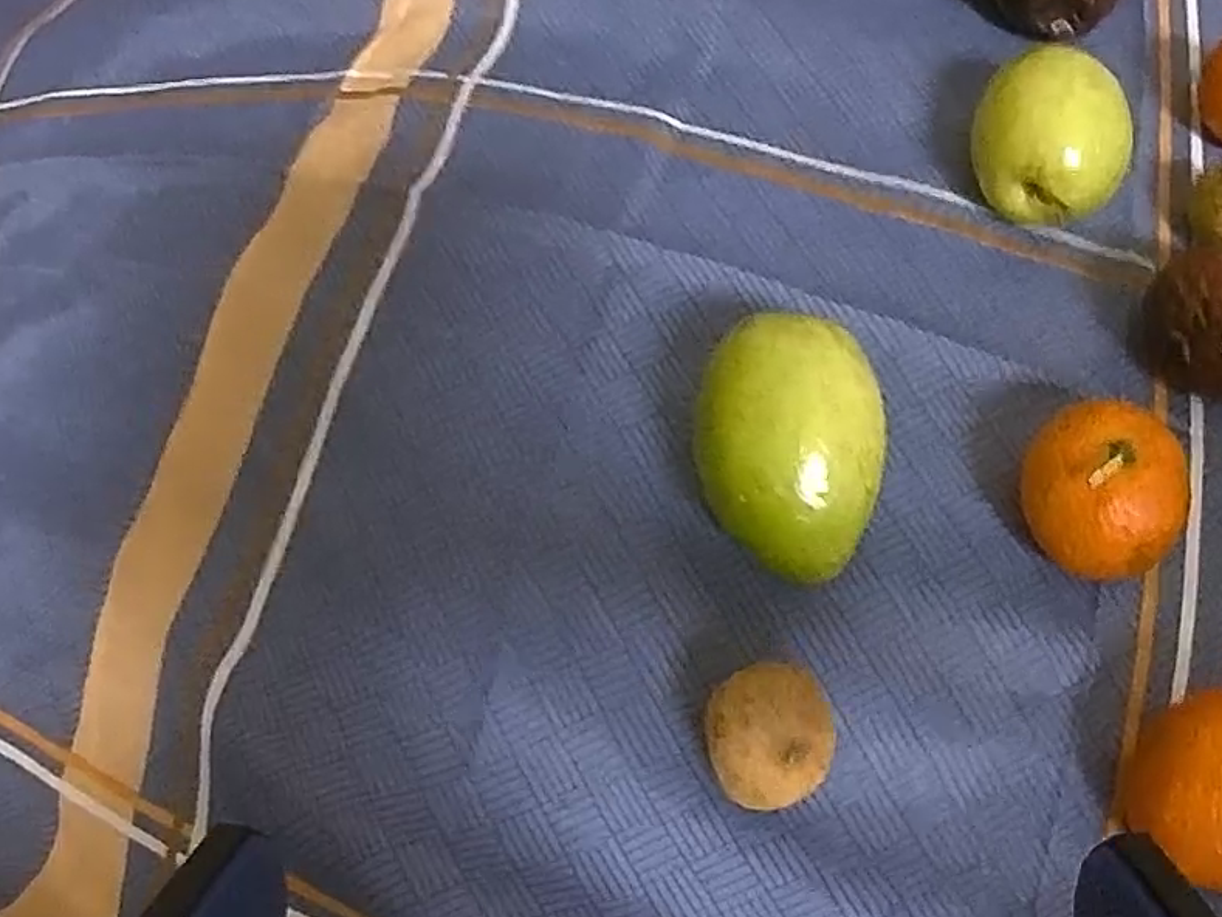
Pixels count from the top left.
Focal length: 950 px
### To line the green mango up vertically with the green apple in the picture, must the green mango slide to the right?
yes

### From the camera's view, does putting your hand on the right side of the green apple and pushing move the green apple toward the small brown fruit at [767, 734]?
yes

